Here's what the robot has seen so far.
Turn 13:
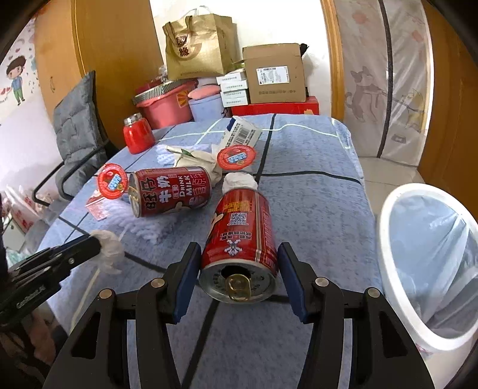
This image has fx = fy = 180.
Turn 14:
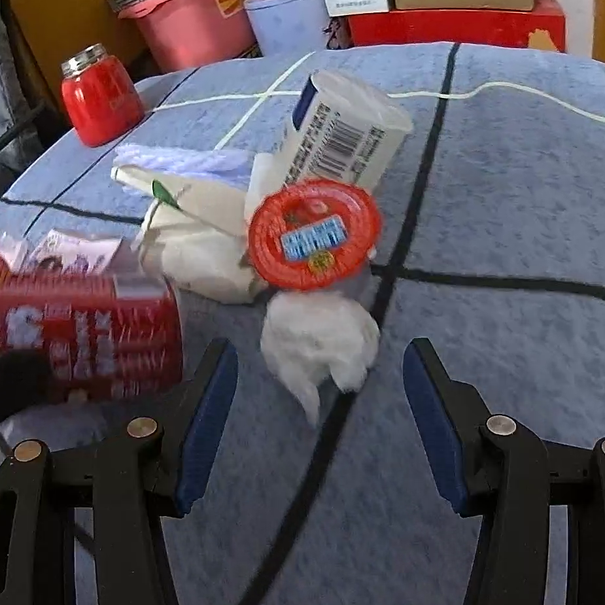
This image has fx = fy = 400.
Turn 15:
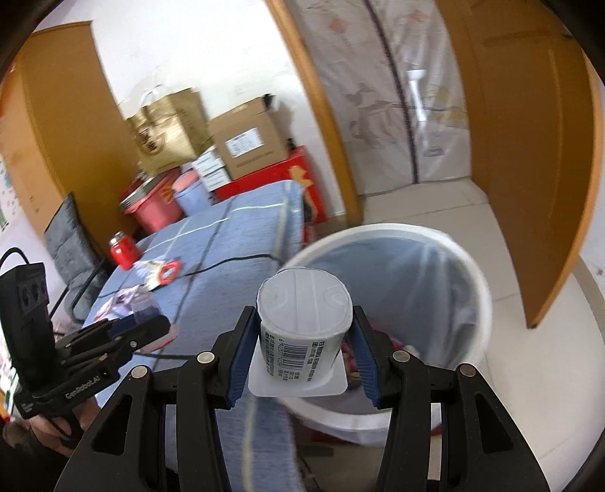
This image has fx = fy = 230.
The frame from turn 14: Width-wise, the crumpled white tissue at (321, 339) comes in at 3.9 centimetres.
